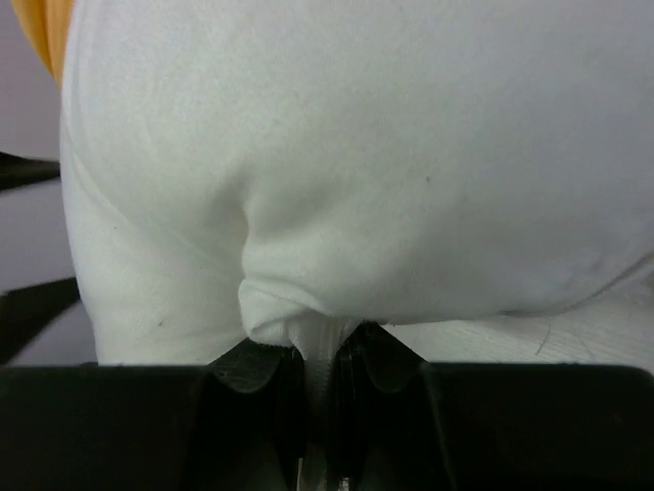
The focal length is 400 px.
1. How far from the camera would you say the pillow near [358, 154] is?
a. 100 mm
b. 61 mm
a.
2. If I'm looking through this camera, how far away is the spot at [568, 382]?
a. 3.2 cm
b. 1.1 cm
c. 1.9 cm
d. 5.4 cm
a.
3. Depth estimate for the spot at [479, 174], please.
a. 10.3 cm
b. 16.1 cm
a.
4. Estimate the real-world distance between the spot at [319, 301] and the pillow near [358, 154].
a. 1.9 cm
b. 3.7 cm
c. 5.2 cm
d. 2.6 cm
b.
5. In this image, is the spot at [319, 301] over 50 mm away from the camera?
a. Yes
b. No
a.
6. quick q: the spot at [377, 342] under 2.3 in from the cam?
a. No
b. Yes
a.
